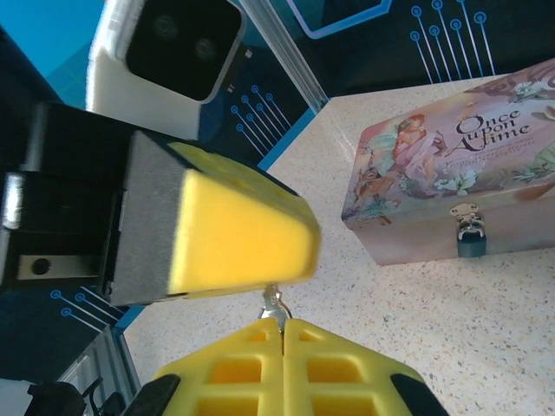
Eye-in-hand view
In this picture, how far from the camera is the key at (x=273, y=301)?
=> Looks like 10.1 centimetres.
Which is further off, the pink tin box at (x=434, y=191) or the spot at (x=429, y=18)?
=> The spot at (x=429, y=18) lies farther out.
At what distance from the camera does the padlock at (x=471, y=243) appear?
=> Looks like 31.6 centimetres.
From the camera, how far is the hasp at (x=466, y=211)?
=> That's 30.1 centimetres.
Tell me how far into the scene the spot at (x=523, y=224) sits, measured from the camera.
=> It's 29.6 centimetres away.
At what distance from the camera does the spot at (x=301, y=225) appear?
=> 9.1 centimetres.
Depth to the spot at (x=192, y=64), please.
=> Its depth is about 13.9 centimetres.
